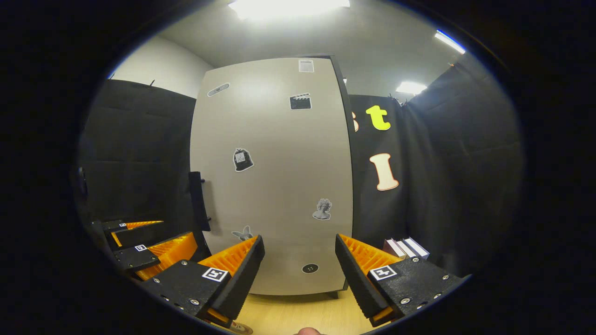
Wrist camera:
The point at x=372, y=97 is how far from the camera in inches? I'd estimate 47.0 inches.
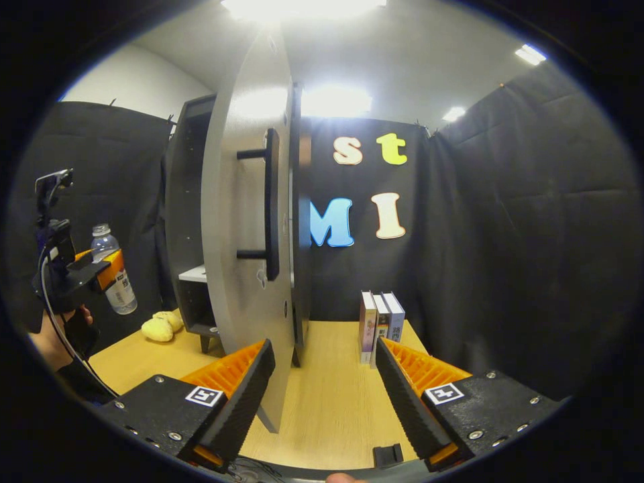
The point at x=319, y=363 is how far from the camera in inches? I'd estimate 21.5 inches.
